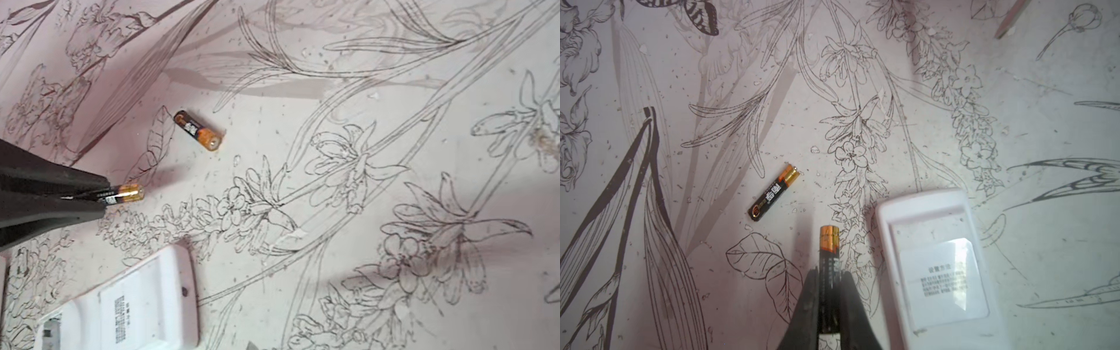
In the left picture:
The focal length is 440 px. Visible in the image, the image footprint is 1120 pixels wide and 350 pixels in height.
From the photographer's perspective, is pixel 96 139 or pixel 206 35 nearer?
pixel 206 35

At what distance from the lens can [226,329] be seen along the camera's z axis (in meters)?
0.228

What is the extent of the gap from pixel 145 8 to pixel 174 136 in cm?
14.1

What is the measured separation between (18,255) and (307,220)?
0.306 m

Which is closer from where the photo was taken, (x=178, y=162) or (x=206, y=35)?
(x=178, y=162)

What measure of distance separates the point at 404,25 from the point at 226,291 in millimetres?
155

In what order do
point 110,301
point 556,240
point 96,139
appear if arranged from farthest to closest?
point 96,139 > point 110,301 > point 556,240

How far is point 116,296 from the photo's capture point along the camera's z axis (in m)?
0.262

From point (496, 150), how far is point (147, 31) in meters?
0.289

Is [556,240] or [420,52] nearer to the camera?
[556,240]

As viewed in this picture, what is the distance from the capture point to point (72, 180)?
9.45 inches

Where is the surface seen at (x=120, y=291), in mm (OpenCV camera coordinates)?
(-98, 66, 262)

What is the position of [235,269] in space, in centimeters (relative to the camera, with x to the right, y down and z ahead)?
(-2.5, 4.7, 23.5)

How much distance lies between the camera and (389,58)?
214 mm

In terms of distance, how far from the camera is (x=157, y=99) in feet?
1.058

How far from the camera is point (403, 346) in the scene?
6.92 inches

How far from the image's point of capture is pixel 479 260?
0.168m

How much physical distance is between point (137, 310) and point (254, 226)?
83 mm

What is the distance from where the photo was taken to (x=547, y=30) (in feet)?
0.579

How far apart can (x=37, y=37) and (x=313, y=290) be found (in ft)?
1.613

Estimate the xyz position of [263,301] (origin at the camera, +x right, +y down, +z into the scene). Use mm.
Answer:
(-10, 58, 219)

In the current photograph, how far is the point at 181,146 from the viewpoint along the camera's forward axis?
29.0cm

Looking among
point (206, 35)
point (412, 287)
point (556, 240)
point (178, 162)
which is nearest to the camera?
point (556, 240)
